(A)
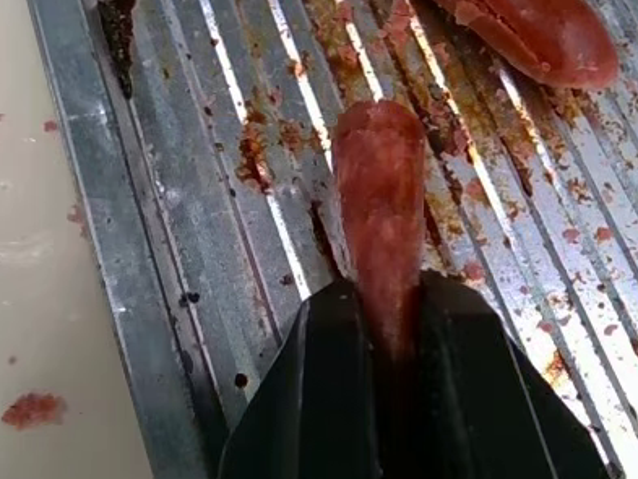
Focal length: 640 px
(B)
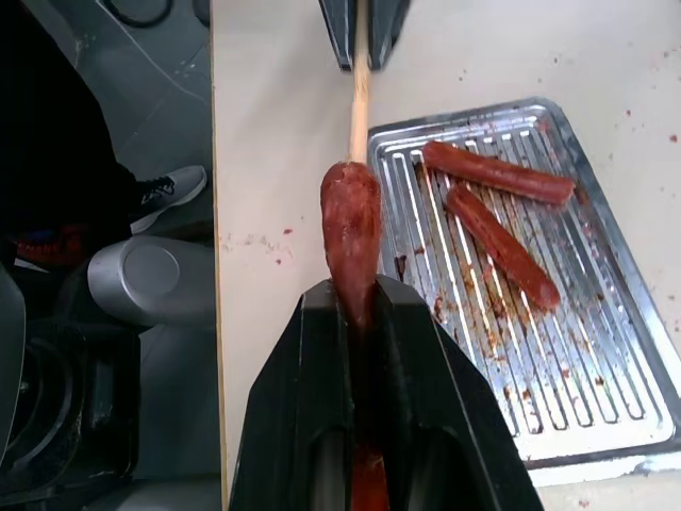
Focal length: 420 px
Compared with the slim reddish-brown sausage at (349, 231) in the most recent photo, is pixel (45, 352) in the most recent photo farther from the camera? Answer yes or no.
yes
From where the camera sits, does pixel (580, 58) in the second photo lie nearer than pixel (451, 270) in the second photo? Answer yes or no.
no
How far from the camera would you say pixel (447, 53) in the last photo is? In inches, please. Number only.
12.7
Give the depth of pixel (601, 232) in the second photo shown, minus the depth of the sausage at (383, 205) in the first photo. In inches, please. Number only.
5.6
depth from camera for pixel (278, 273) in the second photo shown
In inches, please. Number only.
10.8
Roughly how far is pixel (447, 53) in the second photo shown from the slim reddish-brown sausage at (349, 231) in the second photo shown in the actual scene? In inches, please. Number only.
11.4
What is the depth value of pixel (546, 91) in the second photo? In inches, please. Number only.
11.6
